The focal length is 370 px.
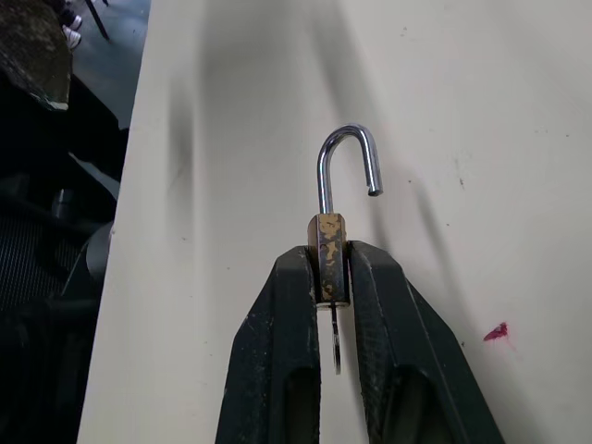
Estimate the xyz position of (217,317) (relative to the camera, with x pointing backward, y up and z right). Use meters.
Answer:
(-0.144, -0.038, -0.029)

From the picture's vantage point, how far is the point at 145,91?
24.0 cm

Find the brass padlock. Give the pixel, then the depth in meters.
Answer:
(329,254), 0.092 meters

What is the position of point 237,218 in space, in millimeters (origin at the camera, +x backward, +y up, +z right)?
(-160, 2, -24)

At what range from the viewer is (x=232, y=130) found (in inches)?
7.29

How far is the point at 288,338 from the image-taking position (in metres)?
0.065

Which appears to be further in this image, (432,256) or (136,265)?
(136,265)

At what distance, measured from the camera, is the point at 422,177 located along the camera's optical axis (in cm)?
13.0

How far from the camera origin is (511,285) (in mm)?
106

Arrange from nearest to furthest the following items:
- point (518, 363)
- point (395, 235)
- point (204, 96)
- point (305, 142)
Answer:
point (518, 363), point (395, 235), point (305, 142), point (204, 96)

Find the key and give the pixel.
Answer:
[335,343]

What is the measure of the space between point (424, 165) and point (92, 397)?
16.9 centimetres

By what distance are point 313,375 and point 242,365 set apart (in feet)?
0.040

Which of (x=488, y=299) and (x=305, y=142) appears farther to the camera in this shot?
(x=305, y=142)

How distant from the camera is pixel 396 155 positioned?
5.44 inches

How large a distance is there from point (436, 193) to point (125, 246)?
0.153 m

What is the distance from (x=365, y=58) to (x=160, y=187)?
4.78 inches

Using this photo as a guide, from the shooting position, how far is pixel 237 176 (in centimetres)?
17.1

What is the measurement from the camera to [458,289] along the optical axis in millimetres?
111
